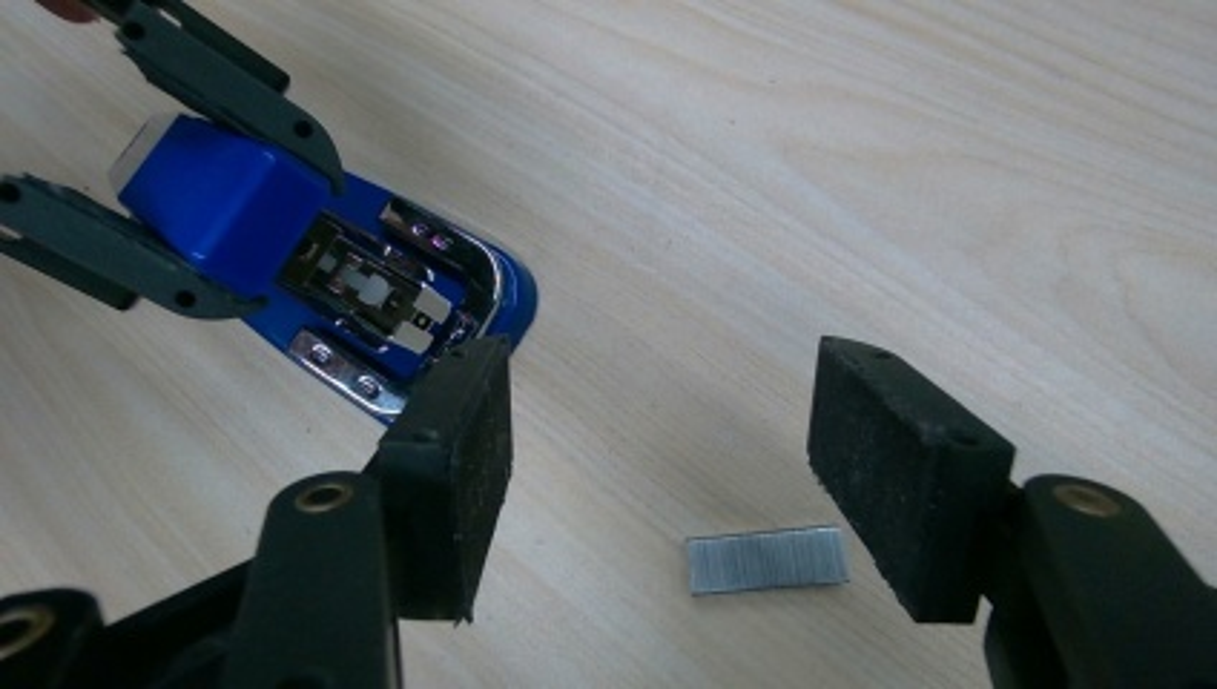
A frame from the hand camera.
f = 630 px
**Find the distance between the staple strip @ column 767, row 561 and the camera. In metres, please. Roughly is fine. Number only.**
0.14

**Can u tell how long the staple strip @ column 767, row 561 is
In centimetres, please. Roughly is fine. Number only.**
4

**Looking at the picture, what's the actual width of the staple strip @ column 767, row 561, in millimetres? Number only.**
13

